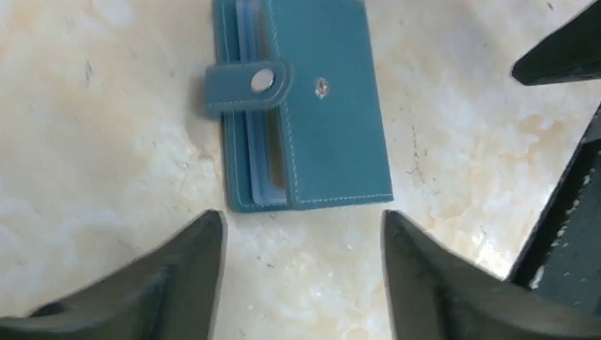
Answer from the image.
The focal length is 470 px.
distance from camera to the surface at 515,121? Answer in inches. 12.1 inches
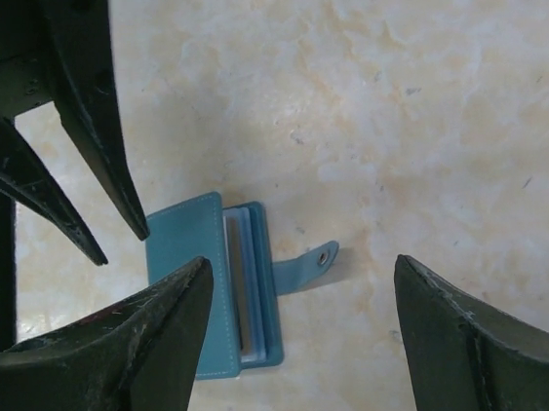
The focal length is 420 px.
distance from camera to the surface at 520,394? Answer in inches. 2.3 inches
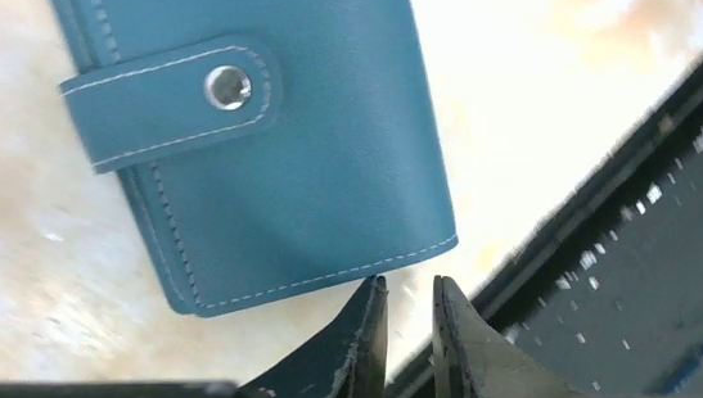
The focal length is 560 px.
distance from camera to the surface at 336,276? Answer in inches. 5.5 inches
